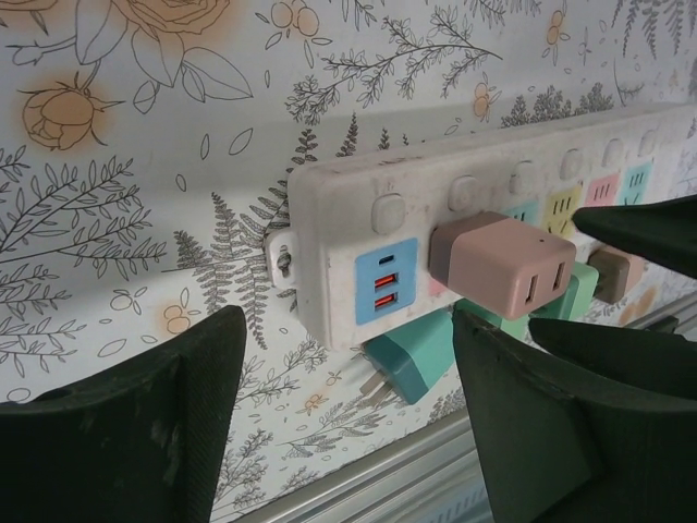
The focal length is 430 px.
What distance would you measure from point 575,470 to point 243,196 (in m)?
0.139

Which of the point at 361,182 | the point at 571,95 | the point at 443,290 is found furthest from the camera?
the point at 571,95

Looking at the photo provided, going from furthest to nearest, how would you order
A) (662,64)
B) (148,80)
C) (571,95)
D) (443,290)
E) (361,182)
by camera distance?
1. (662,64)
2. (571,95)
3. (443,290)
4. (361,182)
5. (148,80)

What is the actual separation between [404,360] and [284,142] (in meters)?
0.124

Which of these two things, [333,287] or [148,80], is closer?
[148,80]

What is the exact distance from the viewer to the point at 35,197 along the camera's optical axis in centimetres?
13.0

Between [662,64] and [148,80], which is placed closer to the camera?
[148,80]

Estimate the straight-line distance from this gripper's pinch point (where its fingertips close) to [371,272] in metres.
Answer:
0.033

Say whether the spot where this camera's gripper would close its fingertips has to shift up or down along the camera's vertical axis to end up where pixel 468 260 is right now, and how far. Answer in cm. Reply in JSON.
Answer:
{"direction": "up", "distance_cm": 1.9}

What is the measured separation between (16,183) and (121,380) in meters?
0.083

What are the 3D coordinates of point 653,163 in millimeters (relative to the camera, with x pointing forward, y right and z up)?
(285, 209, 66)

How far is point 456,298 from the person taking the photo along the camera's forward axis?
0.712 ft

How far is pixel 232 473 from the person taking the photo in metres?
0.218

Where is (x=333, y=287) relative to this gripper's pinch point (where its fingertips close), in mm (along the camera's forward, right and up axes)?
(19, -5, 9)

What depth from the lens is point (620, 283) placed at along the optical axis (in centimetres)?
34.1

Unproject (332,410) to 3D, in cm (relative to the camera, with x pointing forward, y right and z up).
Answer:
(24.3, -0.7, -8.4)

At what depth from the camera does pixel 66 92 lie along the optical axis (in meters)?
0.124

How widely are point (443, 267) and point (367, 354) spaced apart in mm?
75

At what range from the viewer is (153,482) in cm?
8.2

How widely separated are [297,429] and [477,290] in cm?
13.0

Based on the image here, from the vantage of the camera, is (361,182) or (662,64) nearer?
(361,182)

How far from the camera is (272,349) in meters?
0.203

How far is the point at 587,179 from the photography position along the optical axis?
0.246m

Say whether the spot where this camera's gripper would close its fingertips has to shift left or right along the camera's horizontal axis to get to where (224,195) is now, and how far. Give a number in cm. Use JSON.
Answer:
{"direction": "left", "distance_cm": 4.7}

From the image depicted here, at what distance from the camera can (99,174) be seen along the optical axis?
0.449 feet

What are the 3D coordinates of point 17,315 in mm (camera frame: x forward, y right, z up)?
(139, -107, -17)

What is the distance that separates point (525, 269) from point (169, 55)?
143 mm
